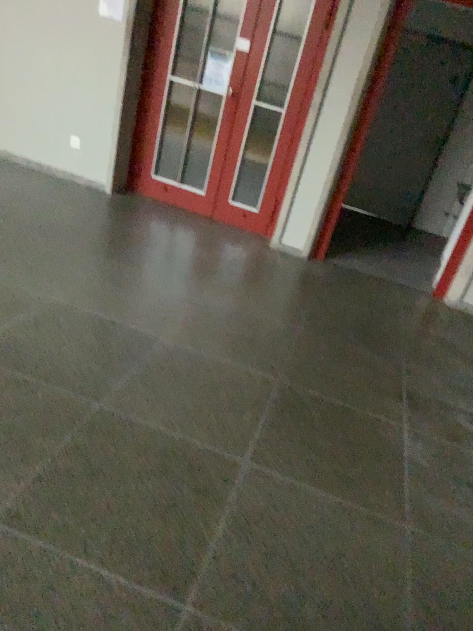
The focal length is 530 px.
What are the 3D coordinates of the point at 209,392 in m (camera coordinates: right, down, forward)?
(-0.13, 0.37, 2.55)

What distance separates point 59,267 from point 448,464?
2.51 metres

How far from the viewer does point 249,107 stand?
177 inches

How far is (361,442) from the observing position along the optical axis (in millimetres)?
2503

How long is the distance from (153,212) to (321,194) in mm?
1497

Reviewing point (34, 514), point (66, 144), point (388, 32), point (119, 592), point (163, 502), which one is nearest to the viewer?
point (119, 592)

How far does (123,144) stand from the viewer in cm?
469

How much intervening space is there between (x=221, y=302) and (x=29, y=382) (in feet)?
4.81

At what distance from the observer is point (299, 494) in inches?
82.3

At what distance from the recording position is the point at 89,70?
177 inches

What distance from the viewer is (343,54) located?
3917 mm

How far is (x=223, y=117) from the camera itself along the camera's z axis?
457 cm

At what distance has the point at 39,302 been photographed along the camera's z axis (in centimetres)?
293

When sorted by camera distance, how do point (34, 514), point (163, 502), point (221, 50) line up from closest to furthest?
point (34, 514)
point (163, 502)
point (221, 50)

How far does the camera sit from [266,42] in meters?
4.29

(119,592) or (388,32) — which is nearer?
(119,592)

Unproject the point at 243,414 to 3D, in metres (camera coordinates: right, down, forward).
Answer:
(0.04, 0.46, 2.46)

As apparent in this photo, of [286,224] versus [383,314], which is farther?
[286,224]

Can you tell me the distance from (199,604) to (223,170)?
3817 millimetres

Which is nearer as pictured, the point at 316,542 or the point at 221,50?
the point at 316,542

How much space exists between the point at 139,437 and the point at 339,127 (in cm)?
302

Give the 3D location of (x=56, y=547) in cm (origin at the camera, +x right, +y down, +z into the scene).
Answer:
(-56, 72, 164)

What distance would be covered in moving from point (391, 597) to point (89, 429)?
4.15 feet
